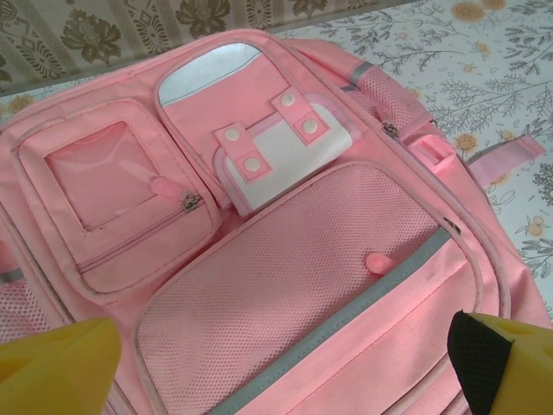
Query: With pixel x increasing to the right, is the pink fabric located at column 498, row 162's x-coordinate minus the image centre's x positive or negative?
Result: positive
Query: Should a planner that only sees the right half of the picture be able to grasp the pink buckle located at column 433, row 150?
Result: yes
Query: Which half of the photo could be discarded by mistake without losing the pink buckle, left or right?
Result: left
